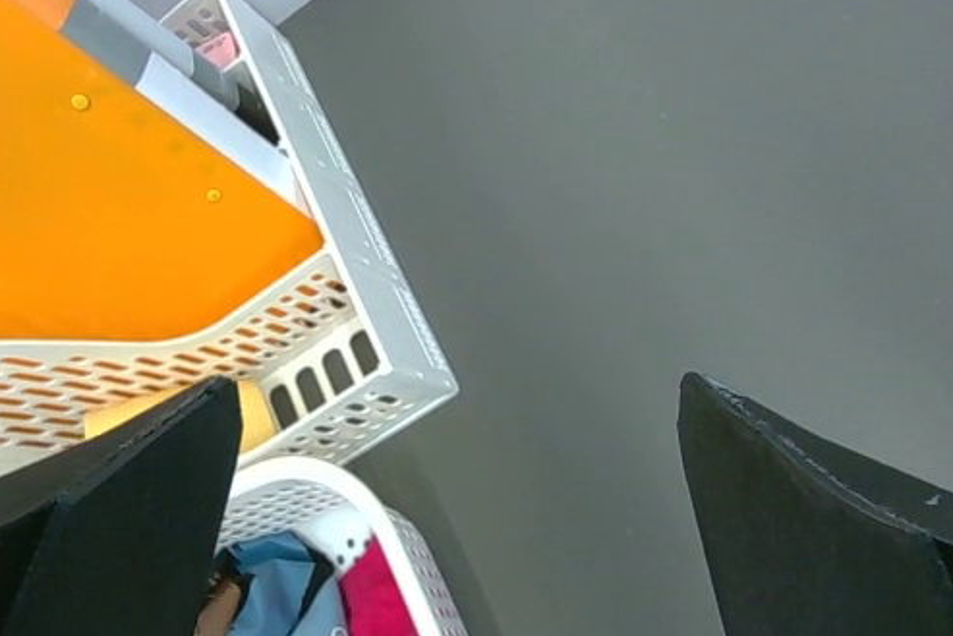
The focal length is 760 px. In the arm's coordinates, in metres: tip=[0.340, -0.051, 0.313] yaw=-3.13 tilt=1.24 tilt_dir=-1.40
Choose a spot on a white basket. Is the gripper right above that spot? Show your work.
White basket: at (321, 488)
Spot straight below the gripper: (687, 495)
Gap right in the image ≈ -0.189 m
Gap up in the image ≈ 0.005 m
Image right, in the arm's axes = (cos(yaw), sin(yaw)) = (cos(-3.13), sin(-3.13)) = (-1.000, -0.012)
Image up, in the arm's axes = (-sin(yaw), cos(yaw)) = (0.012, -1.000)
Move = gap right × image right + gap up × image up = -0.189 × (-1.000, -0.012) + 0.005 × (0.012, -1.000) = (0.189, -0.003) m
Goal = tip + move = (0.340, -0.051) + (0.189, -0.003) = (0.529, -0.054) m
Length of the move = √(0.189² + (-0.003)²) = 0.189 m
Lined up (within 0.02 m)? 0.189 ≥ 0.02, so no
